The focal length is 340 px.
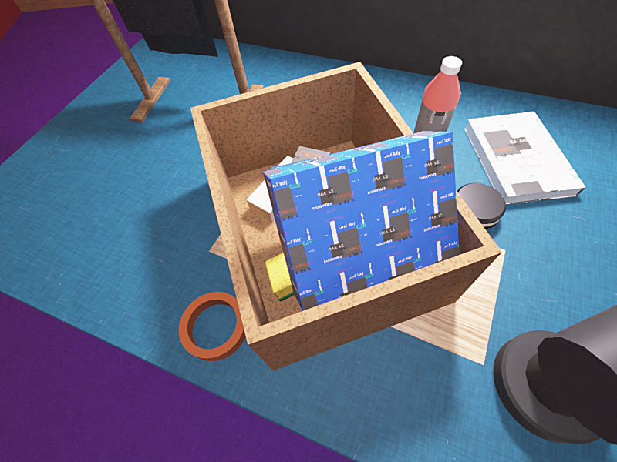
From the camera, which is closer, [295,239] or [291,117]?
[295,239]

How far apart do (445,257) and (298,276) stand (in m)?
0.190

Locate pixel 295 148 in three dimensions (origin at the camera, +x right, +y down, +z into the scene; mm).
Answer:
(-26, -168, 682)

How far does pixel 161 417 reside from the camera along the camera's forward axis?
1.216 meters

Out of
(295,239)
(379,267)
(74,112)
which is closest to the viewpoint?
(295,239)

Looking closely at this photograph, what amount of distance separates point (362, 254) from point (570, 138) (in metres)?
0.601

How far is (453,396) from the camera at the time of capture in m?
0.460

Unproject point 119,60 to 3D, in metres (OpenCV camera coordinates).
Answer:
(-0.532, -0.480, 0.942)

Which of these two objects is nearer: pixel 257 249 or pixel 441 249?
pixel 441 249

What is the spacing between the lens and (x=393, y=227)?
0.390 m

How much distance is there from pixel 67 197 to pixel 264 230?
1.407 feet

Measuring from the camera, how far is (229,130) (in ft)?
1.946

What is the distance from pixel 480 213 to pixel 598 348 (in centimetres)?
30.3

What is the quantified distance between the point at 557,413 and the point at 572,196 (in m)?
0.395

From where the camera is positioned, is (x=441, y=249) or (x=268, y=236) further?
(x=268, y=236)

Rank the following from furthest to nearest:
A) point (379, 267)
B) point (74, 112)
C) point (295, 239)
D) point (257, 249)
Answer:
point (74, 112) → point (257, 249) → point (379, 267) → point (295, 239)

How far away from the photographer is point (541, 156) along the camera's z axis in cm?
63.4

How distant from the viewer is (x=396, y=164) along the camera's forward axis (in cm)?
36.7

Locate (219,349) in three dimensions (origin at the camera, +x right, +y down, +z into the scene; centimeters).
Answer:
(-13.0, 17.4, 48.8)

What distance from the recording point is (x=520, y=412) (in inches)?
16.47

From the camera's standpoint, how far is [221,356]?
19.40 inches

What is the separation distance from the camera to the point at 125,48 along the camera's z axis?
0.716 meters

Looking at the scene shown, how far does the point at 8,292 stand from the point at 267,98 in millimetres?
563
